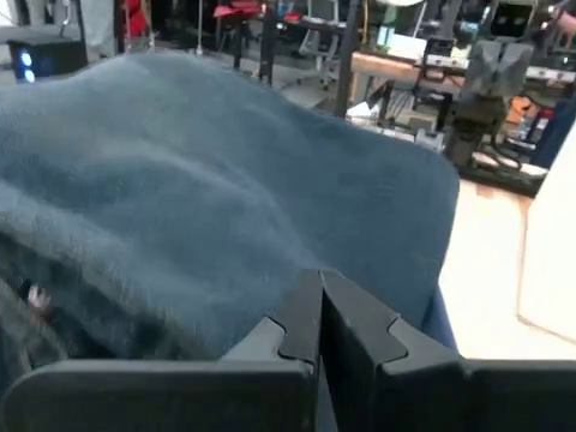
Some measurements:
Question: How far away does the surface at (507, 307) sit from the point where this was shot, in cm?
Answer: 40.4

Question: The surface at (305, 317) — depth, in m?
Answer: 0.073

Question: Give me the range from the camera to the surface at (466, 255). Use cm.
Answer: 48.0

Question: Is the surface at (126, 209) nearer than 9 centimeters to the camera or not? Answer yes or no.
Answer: No.

